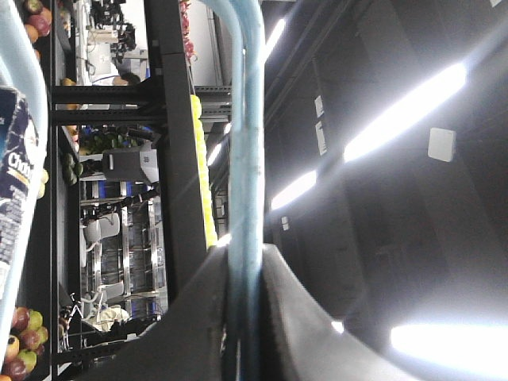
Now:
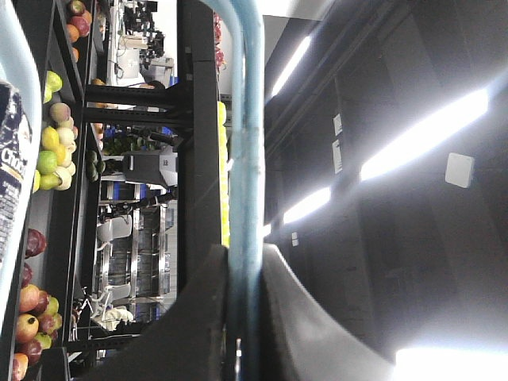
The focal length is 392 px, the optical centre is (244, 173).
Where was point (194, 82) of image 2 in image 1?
[165, 77]
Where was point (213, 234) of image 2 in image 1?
[196, 231]
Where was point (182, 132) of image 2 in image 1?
[159, 128]
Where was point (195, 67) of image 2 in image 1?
[164, 60]
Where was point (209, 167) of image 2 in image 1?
[187, 163]
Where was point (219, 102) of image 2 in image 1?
[193, 96]
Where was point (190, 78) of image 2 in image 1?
[160, 73]
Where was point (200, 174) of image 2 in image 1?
[178, 171]
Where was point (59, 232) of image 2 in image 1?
[37, 243]
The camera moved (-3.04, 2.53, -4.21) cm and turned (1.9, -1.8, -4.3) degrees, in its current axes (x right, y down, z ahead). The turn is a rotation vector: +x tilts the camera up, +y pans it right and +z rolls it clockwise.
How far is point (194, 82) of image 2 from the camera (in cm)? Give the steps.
Match in image 1: (165, 77)
Lens distortion: small
Corrected for the turn = (165, 77) rotated by (-1.9, 1.8, 4.3) degrees = (185, 86)
Disparity in x = 185 - 194 = -9 px, too small to triangulate
Depth ~ 166.1 cm
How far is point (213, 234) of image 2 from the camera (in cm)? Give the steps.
Match in image 1: (196, 231)
Lens distortion: small
Corrected for the turn = (196, 231) rotated by (-1.9, 1.8, 4.3) degrees = (204, 241)
Disparity in x = 204 - 213 = -9 px, too small to triangulate
Depth ~ 149.9 cm
